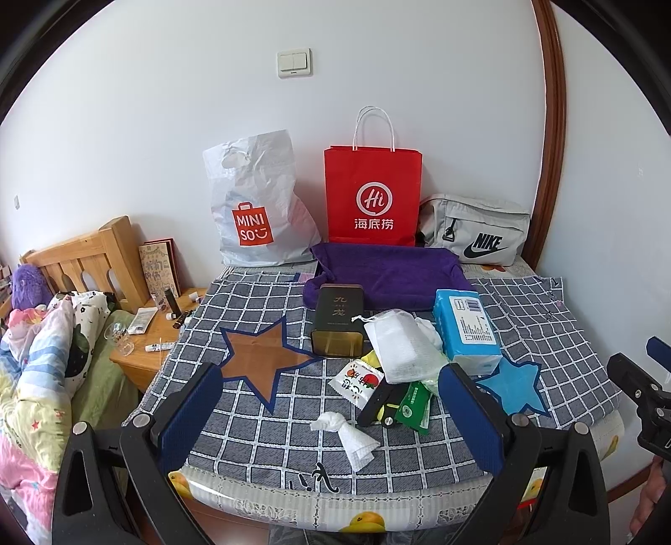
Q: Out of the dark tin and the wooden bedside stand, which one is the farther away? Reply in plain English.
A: As for the dark tin and the wooden bedside stand, the farther away is the wooden bedside stand.
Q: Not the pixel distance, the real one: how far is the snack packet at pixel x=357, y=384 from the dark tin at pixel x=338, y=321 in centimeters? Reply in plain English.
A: Taking depth into account, the snack packet at pixel x=357, y=384 and the dark tin are 9.9 centimeters apart.
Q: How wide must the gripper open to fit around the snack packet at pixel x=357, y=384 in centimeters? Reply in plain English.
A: Edge to edge, the snack packet at pixel x=357, y=384 spans 5.7 centimeters.
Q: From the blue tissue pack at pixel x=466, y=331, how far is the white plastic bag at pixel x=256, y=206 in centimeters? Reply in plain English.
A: As the crow flies, the blue tissue pack to the white plastic bag at pixel x=256, y=206 is 46.6 centimeters.
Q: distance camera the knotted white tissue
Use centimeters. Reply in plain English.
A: The camera is separated from the knotted white tissue by 28.3 centimeters.
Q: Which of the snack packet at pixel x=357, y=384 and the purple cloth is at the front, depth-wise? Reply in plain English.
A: From the camera's viewpoint, the closer of the snack packet at pixel x=357, y=384 and the purple cloth is the snack packet.
